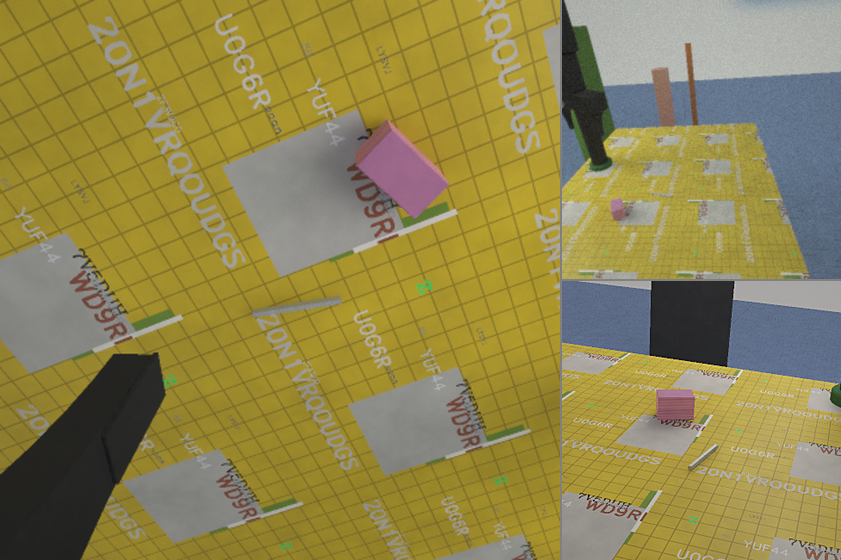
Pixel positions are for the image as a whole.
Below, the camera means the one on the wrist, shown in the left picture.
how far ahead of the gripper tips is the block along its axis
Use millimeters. 265
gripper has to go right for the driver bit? Nope
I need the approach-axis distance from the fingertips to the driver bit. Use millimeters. 293
